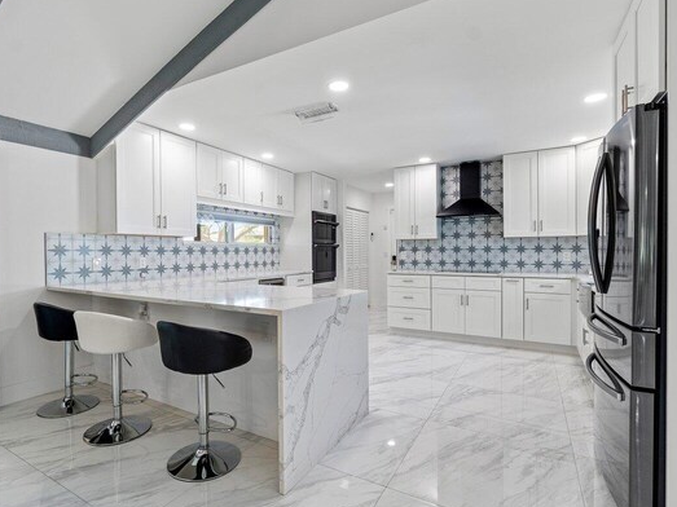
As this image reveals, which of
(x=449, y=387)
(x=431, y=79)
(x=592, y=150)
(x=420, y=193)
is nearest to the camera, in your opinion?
(x=431, y=79)

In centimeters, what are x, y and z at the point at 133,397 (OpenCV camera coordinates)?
(-158, 112, 286)

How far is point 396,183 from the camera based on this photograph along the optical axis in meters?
5.50

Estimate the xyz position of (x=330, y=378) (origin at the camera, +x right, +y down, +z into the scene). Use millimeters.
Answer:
(-48, 714, 2173)

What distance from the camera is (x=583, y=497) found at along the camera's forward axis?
1783 millimetres

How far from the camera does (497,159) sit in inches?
201

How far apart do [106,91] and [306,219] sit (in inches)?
122

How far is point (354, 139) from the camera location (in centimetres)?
405

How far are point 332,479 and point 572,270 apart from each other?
4.13 meters

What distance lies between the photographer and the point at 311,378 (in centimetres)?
198

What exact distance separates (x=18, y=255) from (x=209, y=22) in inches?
88.2

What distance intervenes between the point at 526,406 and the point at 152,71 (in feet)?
11.8

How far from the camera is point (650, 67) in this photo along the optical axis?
1.65 metres

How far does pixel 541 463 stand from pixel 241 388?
1.74 metres

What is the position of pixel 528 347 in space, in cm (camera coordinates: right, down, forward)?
(220, 109, 456)

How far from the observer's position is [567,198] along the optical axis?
4.56 m

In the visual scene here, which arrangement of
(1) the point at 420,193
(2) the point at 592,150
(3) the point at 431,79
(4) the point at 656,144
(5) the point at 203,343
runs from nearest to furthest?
(4) the point at 656,144 → (5) the point at 203,343 → (3) the point at 431,79 → (2) the point at 592,150 → (1) the point at 420,193

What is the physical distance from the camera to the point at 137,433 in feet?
7.39

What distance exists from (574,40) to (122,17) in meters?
2.53

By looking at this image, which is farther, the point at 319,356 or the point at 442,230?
the point at 442,230

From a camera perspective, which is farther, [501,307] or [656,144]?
[501,307]

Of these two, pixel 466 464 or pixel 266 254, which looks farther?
pixel 266 254

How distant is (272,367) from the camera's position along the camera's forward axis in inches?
88.6
